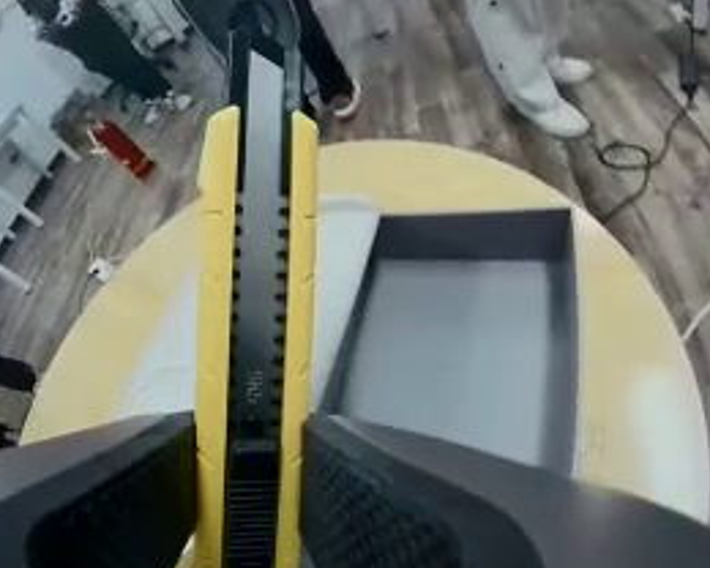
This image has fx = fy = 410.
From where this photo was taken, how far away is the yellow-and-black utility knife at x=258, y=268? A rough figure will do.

~4 in.

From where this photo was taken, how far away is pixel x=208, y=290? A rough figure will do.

~4 in.

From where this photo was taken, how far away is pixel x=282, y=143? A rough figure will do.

~4 in.

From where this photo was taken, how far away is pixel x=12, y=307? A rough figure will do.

~75 in.

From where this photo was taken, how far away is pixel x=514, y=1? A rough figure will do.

~32 in.

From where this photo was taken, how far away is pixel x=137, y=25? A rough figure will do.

~109 in.

